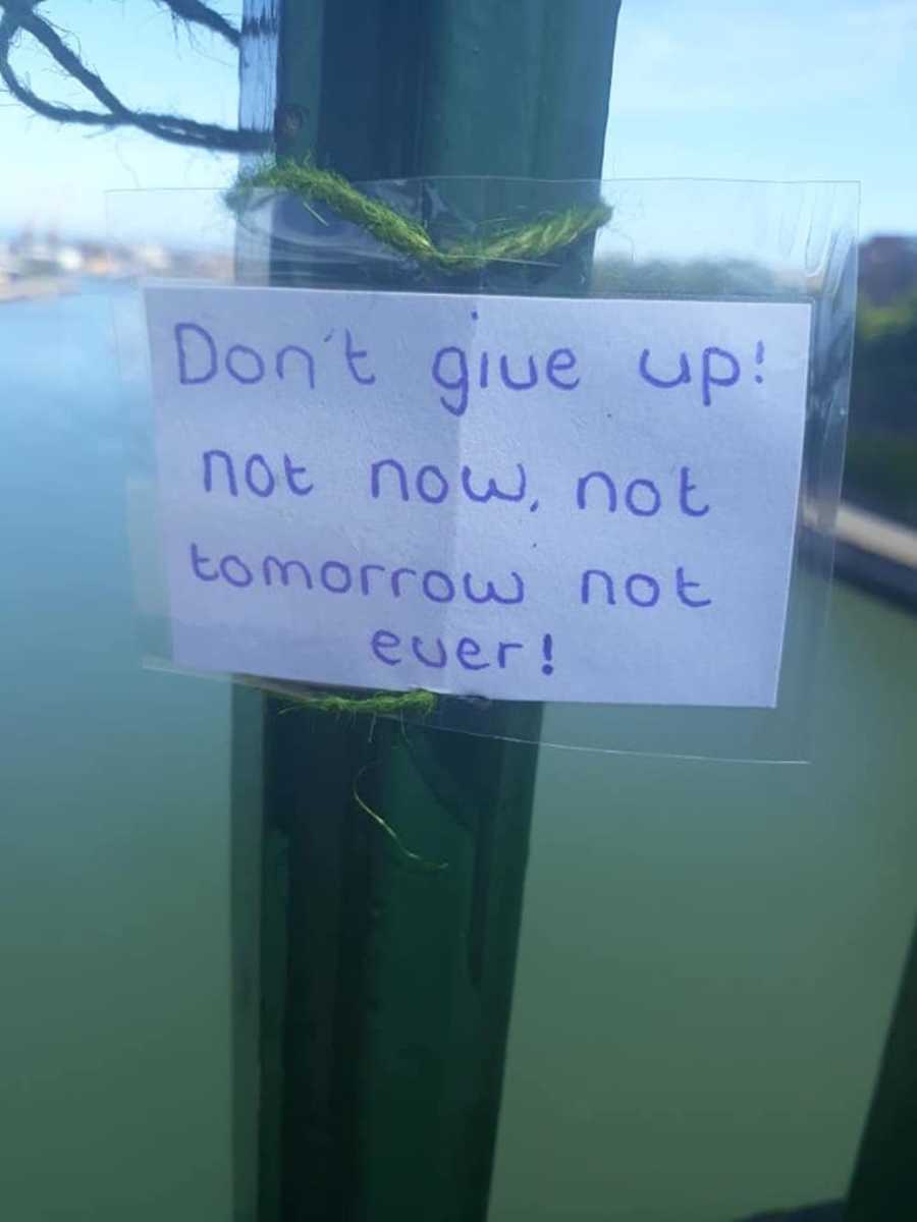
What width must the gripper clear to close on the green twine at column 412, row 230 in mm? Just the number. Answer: 7
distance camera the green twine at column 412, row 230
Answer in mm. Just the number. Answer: 371
